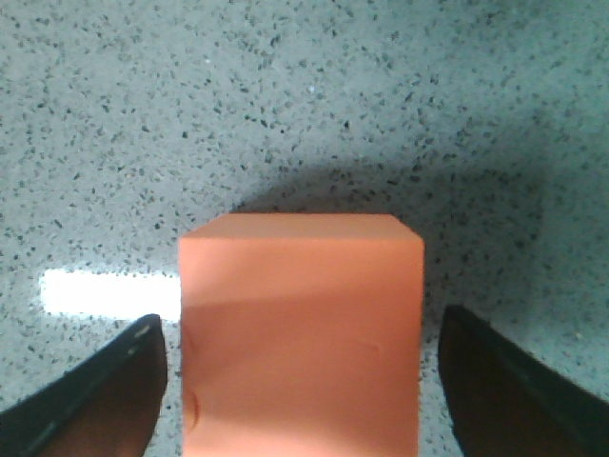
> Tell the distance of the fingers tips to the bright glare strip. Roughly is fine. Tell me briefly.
The fingertips are 4 inches from the bright glare strip.
